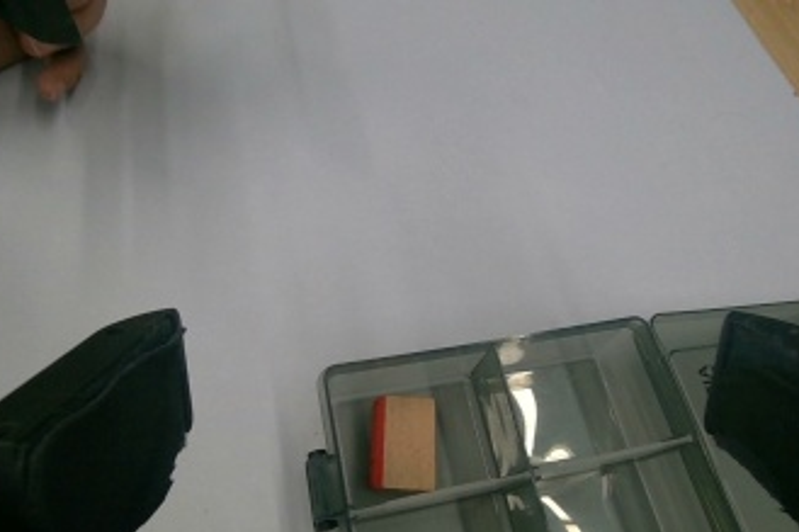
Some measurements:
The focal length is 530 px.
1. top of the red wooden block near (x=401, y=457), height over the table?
It reaches 1.7 cm.
